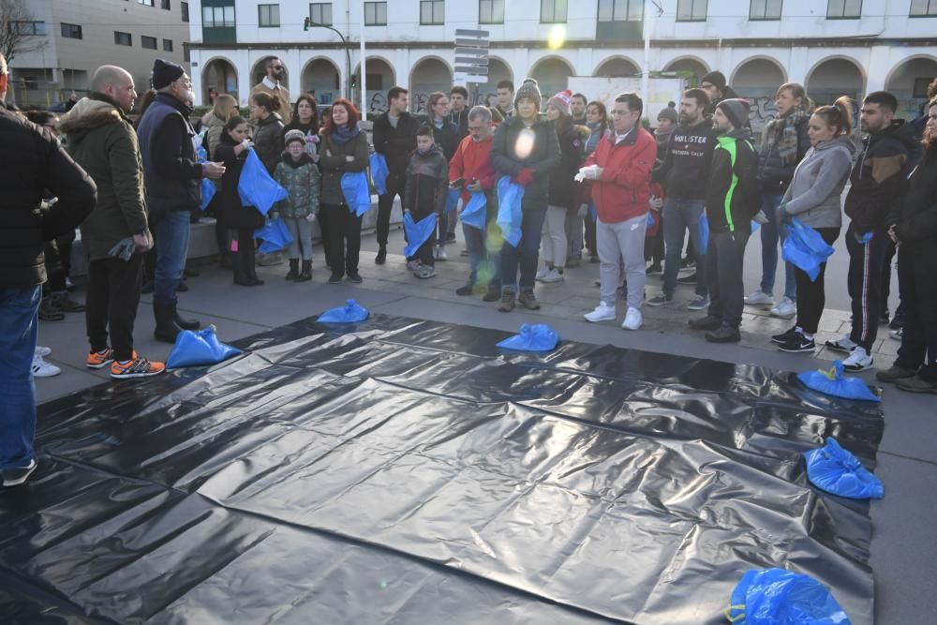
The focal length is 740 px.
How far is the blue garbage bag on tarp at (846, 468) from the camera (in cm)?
351.6
